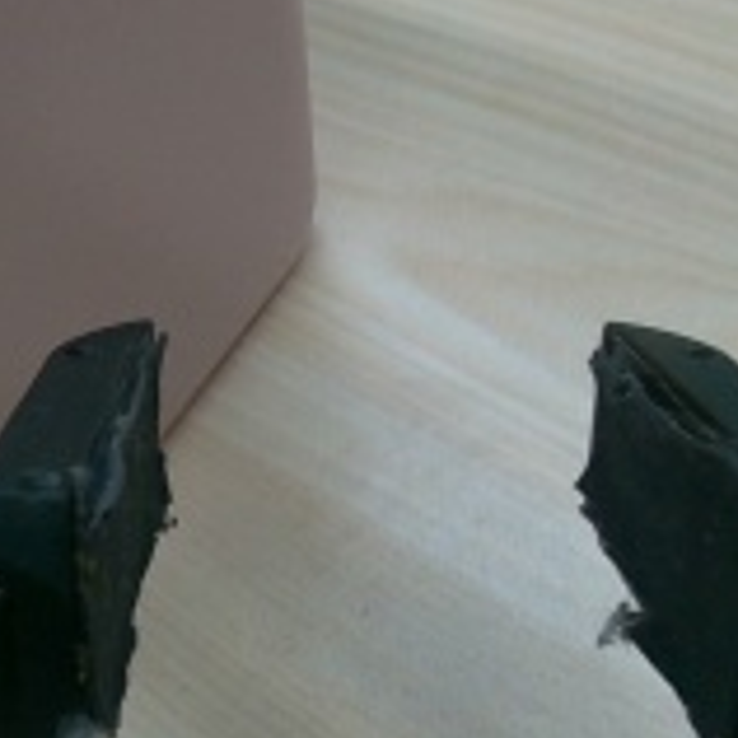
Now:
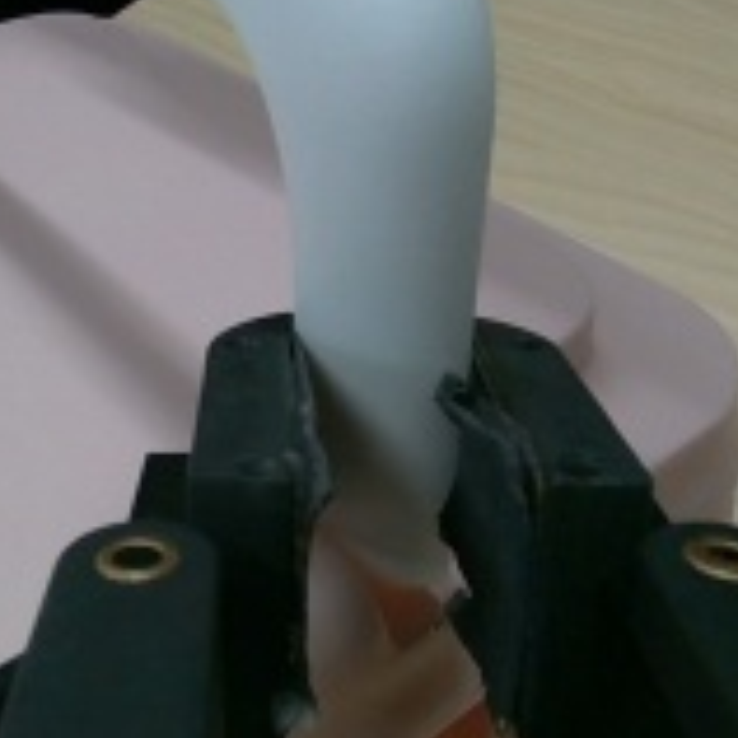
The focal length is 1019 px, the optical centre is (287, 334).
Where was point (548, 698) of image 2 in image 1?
on the gripper
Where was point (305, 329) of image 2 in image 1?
moved
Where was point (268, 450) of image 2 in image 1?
on the gripper
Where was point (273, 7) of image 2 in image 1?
out of view
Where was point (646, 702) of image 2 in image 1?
on the gripper
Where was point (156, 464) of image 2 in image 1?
on the gripper
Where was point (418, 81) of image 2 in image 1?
out of view
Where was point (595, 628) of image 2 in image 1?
on the gripper
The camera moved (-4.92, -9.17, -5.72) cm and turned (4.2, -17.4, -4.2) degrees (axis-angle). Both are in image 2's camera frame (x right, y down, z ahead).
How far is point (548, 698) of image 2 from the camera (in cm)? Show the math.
Same point in image 1: it moves with the camera, so can't triangulate
Depth by eye ~ 7.8 cm
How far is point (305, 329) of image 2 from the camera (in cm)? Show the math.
Same point in image 1: it moved, so can't triangulate
Depth by eye ~ 9.9 cm
